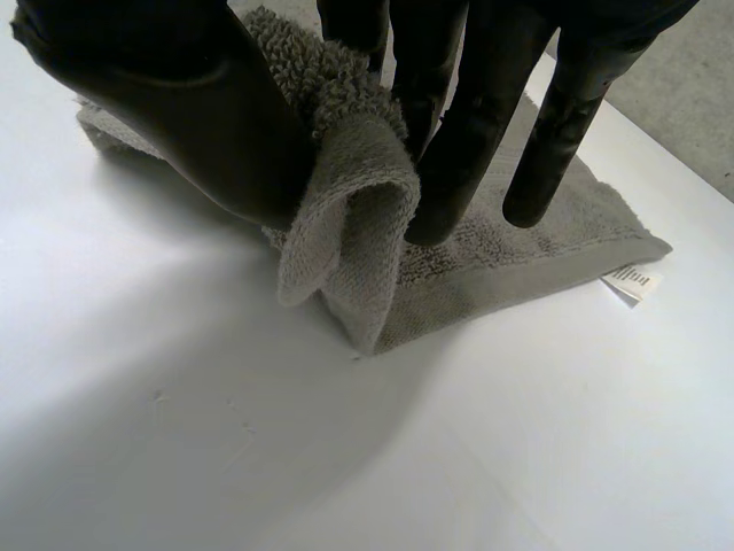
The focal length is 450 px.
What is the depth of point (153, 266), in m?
0.143
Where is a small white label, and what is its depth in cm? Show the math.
Pixel: (633, 282)
Edges: (619, 269), (644, 294)
Size in the image = √((644 − 619)² + (294 − 269)²) = 35 px
Real size ≈ 2.0 cm
Depth = focal length × real size ÷ size in the image = 450 × 2.0 ÷ 35 = 25.7 cm
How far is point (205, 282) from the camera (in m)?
0.147
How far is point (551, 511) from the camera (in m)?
0.151
